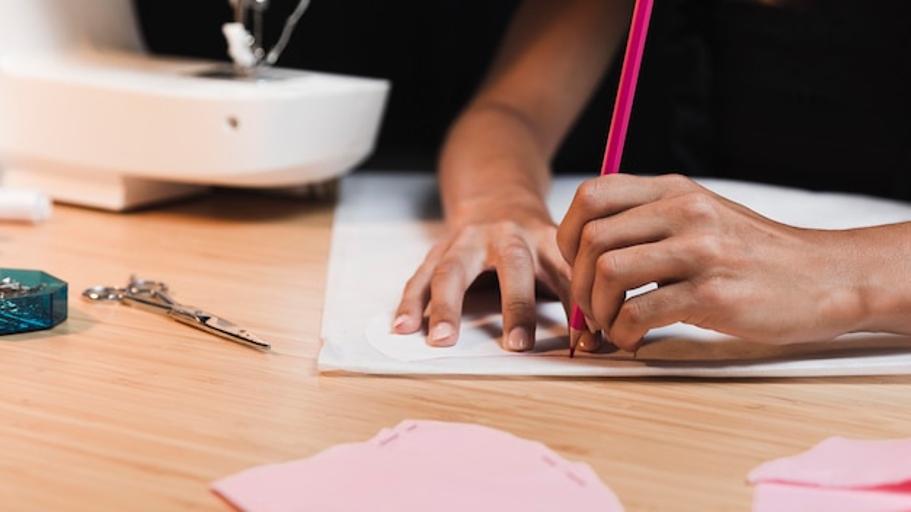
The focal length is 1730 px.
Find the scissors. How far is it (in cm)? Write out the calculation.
Position in the image: (173, 309)
Edge pixels: (86, 288), (269, 346)
Apparent size = √((269 − 86)² + (346 − 288)²) = 192 px
Actual size ≈ 8.6 cm
Distance = focal length × actual size / apparent size = 1730 × 8.6 / 192 = 77.5 cm
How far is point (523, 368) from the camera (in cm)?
70.4
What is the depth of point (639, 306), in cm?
69.2
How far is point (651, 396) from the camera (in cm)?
69.4
